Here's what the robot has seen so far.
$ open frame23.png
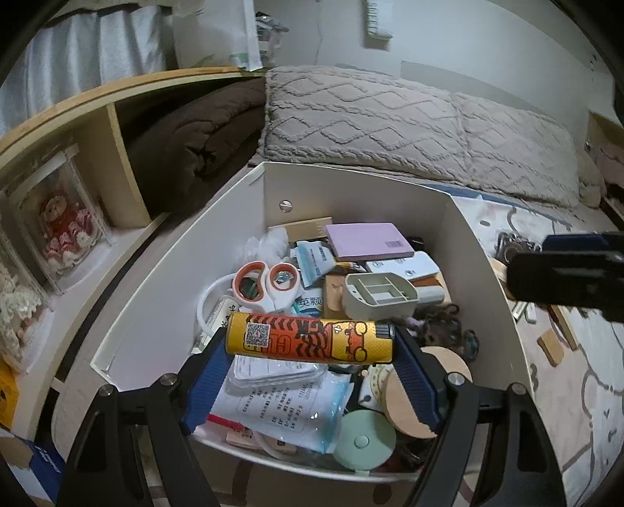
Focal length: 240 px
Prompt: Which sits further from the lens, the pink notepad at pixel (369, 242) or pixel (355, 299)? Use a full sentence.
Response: Between pixel (355, 299) and the pink notepad at pixel (369, 242), the one lying at greater depth is the pink notepad at pixel (369, 242).

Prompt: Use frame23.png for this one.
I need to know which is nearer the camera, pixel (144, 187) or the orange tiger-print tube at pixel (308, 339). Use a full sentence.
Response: In the comparison between pixel (144, 187) and the orange tiger-print tube at pixel (308, 339), the closer to the camera is the orange tiger-print tube at pixel (308, 339).

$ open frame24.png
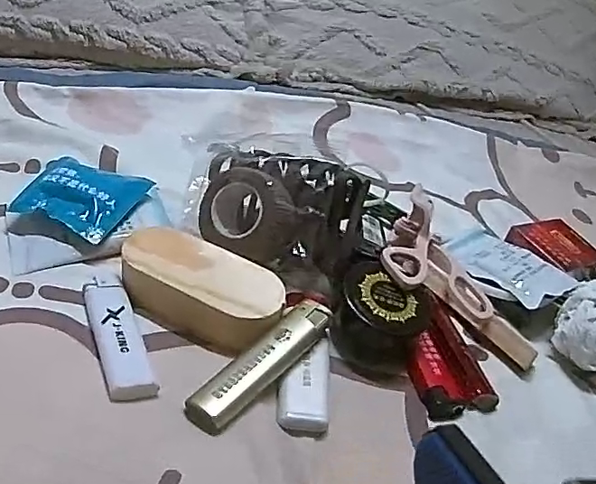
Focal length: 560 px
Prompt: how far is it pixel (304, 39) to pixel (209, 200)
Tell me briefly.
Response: The distance from pixel (304, 39) to pixel (209, 200) is 491 mm.

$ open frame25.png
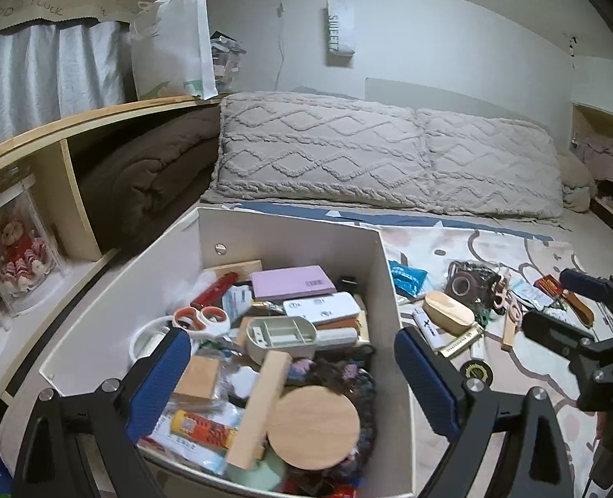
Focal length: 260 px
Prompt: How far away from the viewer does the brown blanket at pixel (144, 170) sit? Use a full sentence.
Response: In camera coordinates, the brown blanket at pixel (144, 170) has a depth of 420 mm.

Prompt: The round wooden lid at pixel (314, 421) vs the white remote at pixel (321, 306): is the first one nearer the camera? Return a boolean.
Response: true

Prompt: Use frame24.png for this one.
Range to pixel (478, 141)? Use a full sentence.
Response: From where the picture was taken, pixel (478, 141) is about 521 mm away.

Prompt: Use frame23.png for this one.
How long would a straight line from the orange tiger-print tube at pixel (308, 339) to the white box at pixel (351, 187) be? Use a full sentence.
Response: The straight-line distance between the orange tiger-print tube at pixel (308, 339) and the white box at pixel (351, 187) is 250 mm.

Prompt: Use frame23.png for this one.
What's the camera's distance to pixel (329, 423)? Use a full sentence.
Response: Relative to the camera, pixel (329, 423) sits at a depth of 133 mm.

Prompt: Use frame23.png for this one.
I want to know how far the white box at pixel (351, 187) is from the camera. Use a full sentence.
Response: The white box at pixel (351, 187) has a depth from the camera of 303 mm.

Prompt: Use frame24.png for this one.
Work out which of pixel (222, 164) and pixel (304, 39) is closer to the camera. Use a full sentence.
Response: Looking at pixel (222, 164) and pixel (304, 39), what sits nearer the lens is pixel (222, 164).

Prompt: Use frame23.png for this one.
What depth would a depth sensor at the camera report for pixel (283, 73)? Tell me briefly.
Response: The depth at pixel (283, 73) is 573 mm.

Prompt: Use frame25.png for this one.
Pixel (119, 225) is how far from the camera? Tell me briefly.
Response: Pixel (119, 225) appears at a camera distance of 401 mm.

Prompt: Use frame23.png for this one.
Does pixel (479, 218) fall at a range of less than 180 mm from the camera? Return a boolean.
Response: false

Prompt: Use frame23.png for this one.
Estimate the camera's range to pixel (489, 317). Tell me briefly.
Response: Pixel (489, 317) appears at a camera distance of 157 mm.

